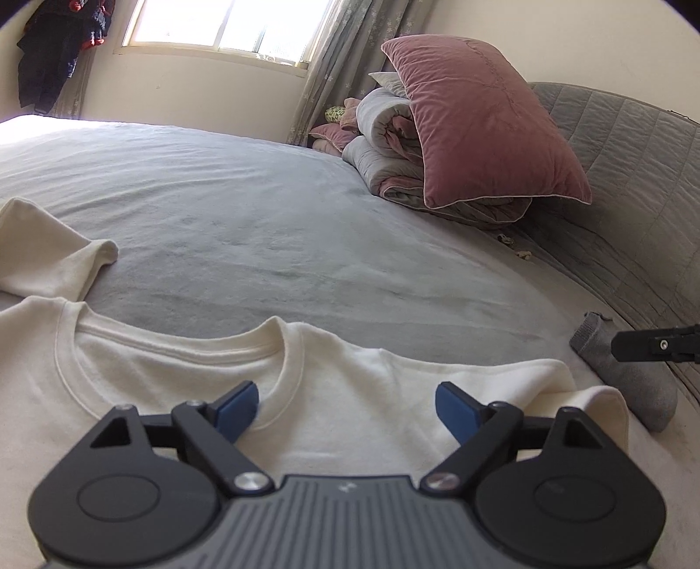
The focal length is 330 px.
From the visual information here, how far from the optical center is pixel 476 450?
7.1 centimetres

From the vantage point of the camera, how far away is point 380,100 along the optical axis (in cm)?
82.1

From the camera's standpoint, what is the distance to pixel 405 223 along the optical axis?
57.6cm

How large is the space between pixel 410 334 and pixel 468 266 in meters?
0.262

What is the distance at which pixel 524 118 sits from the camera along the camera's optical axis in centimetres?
54.3

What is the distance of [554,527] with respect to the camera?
0.041 meters

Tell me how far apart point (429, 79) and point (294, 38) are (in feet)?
6.094

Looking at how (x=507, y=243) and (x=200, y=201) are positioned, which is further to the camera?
(x=507, y=243)

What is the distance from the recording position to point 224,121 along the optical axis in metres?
1.808

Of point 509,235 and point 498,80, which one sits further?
point 509,235

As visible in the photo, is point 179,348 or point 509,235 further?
point 509,235

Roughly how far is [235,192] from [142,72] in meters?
2.063

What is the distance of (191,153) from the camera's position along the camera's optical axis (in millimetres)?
602

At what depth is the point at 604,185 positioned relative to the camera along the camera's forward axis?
2.098ft

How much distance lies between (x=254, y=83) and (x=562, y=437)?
2353 millimetres

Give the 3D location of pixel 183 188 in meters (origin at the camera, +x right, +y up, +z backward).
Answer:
(-0.230, 0.167, -0.394)

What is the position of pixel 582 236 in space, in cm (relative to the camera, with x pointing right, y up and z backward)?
(62.5, 19.3, -69.1)
